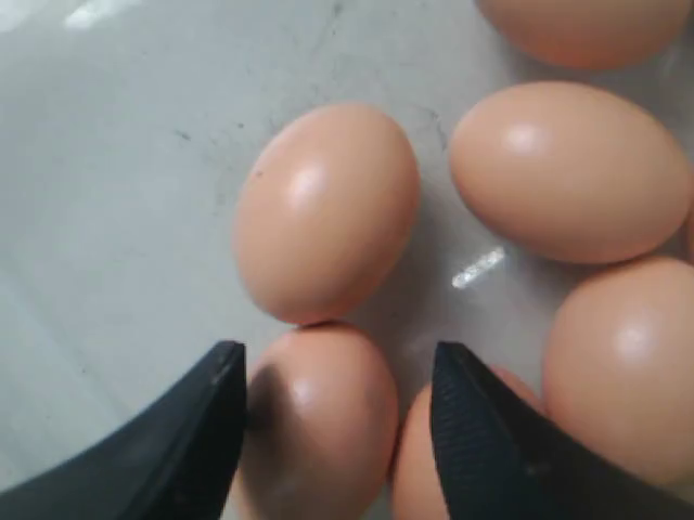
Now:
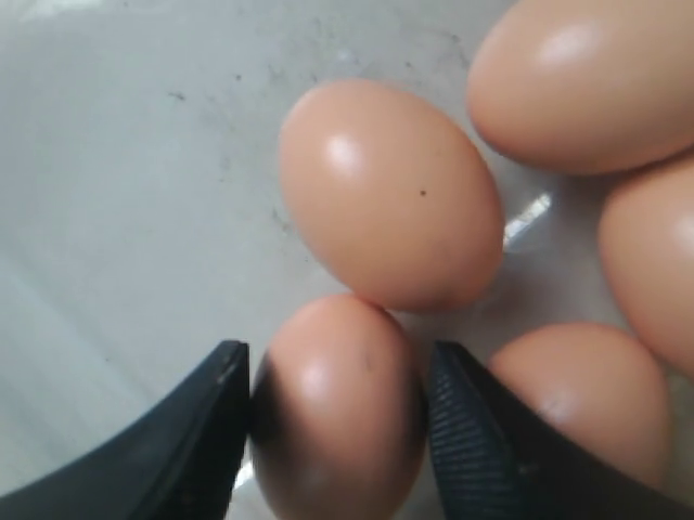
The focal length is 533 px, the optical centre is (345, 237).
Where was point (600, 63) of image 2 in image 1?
[550, 154]
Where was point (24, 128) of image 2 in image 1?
[33, 150]
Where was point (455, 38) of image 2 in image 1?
[434, 114]
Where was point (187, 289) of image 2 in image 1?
[169, 313]
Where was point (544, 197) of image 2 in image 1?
[500, 257]
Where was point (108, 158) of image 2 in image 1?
[110, 185]
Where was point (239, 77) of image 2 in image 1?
[241, 125]
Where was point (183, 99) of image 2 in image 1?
[188, 139]
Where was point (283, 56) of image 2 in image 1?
[282, 112]
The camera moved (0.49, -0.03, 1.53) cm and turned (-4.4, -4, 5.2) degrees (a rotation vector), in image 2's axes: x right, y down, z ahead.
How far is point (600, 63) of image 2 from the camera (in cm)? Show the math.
In image 1: (550, 154)
Lens distortion: small
Corrected for the turn = (550, 154) rotated by (4.4, 4, -5.2) degrees = (587, 87)
Shift in y = 87 - 63 = 24 px
Pixels from centre = 87 - 237 = -150 px
Depth = (focal length · move down - pixels from centre · move ahead) / shift = (533 · (-0.03) - (-150) · 1.53) / 24 = (-15.99 - (-229.5)) / 24 = 213.51 / 24 = 8.9 cm
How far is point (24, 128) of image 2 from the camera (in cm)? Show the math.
In image 1: (33, 150)
Lens distortion: small
Corrected for the turn = (33, 150) rotated by (4.4, 4, -5.2) degrees = (69, 138)
Shift in x = 69 - 24 = 45 px
Pixels from centre = 69 - 345 = -276 px
Depth = (focal length · move right - pixels from centre · move ahead) / shift = (533 · 0.49 - (-276) · 1.53) / 45 = (261.17 - (-422.28)) / 45 = 683.45 / 45 = 15.2 cm
